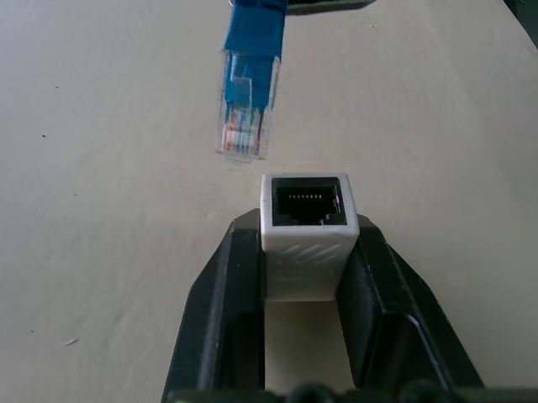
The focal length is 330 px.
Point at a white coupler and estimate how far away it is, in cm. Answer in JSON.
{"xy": [307, 227], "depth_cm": 7.0}
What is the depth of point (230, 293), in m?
0.061
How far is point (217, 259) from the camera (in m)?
0.070
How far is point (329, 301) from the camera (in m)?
0.088
